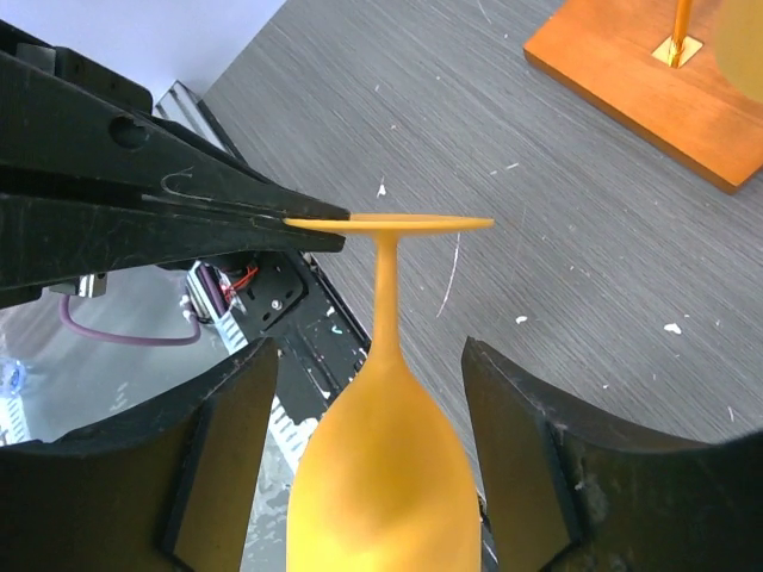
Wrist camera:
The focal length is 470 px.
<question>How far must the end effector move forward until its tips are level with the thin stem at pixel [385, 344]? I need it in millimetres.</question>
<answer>about 13 millimetres</answer>
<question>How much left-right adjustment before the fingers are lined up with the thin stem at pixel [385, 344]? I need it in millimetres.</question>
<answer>6 millimetres right</answer>
